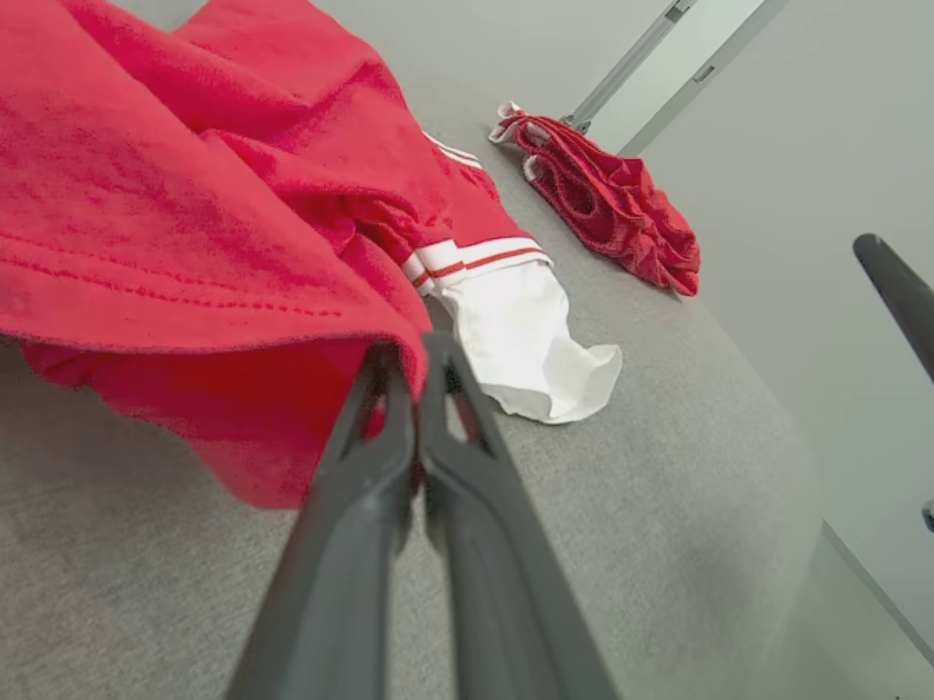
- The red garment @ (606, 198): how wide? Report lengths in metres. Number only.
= 0.064
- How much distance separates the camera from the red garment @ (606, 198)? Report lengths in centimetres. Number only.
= 46.5
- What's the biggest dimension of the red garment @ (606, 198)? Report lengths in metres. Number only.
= 0.190
